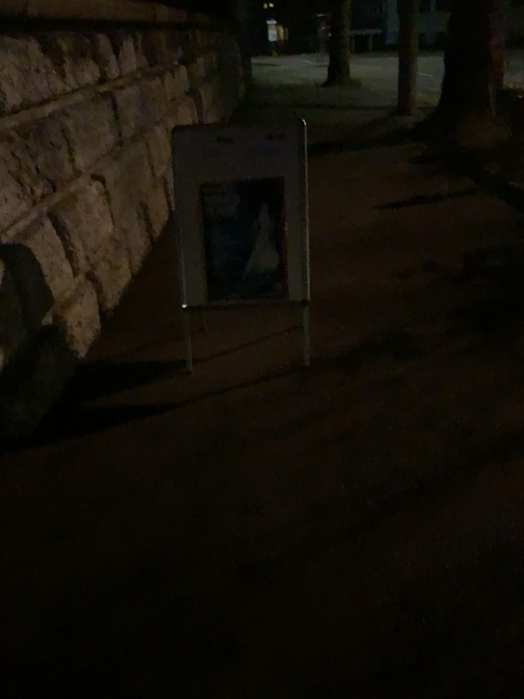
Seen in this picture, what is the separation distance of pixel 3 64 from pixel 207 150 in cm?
99

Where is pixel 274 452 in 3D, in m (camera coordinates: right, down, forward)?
(0.05, 0.41, 2.62)

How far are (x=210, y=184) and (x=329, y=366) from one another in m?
1.08

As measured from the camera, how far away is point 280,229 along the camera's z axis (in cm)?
315

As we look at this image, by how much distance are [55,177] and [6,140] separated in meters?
0.53

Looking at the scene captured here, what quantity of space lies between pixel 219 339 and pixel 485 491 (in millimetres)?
1833

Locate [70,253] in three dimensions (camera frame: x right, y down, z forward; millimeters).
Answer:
(-1033, -515, 3504)

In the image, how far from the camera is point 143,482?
2.46 meters

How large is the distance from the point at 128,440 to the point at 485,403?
1556 mm

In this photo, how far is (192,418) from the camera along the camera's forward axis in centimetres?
291

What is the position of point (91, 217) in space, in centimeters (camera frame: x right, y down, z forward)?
(-103, -80, 394)

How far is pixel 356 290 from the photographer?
169 inches

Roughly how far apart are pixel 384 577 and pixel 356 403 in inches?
43.5

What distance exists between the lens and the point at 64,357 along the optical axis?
3.20 meters

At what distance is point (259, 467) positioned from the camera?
2.52 metres

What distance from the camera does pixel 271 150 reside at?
312cm

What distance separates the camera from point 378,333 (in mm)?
3658

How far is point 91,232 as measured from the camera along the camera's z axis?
3.91m
